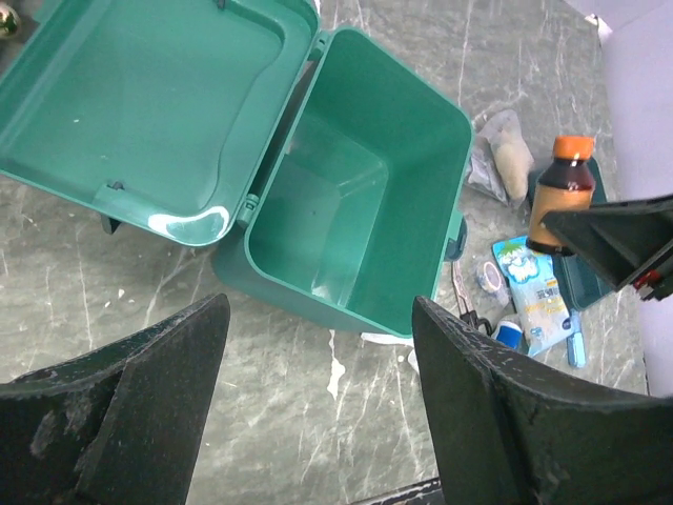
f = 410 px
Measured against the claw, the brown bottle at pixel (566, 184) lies right.
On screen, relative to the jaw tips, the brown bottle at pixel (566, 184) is higher.
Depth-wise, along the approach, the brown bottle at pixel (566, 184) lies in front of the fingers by 0.182 m.
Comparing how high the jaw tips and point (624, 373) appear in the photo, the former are higher.
